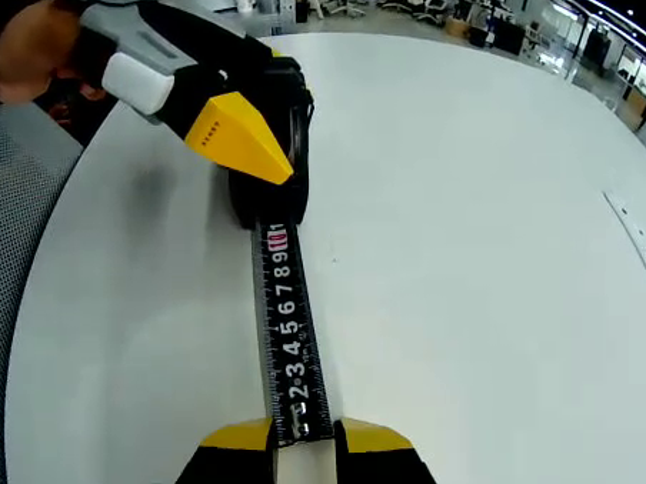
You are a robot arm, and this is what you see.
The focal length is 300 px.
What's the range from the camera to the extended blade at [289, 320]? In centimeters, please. around 13.2cm
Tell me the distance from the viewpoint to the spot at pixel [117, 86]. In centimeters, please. around 9.5cm
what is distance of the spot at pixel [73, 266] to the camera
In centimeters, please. around 16.1cm
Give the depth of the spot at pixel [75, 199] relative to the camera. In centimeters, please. around 20.3cm
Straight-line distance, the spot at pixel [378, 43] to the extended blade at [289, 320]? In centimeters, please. around 49.2cm
